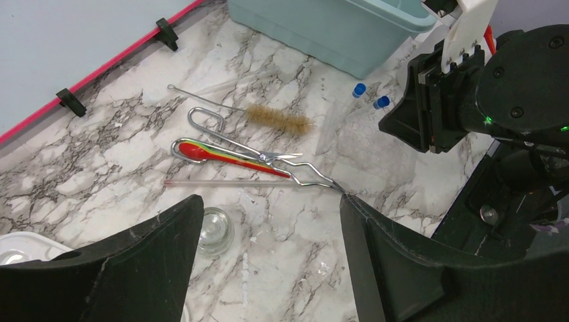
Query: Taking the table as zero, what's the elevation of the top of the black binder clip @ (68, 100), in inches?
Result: Its top is 1.5 in up.
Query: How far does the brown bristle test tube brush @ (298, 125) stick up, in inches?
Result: Its top is 0.9 in up.
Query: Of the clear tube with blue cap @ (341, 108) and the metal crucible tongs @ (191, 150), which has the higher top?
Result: It's the clear tube with blue cap.
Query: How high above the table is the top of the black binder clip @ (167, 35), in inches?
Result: It reaches 1.5 in.
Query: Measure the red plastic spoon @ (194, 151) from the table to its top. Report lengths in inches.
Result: It's 0.6 in tall.
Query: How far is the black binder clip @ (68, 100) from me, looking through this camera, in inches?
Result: Its depth is about 12.9 in.
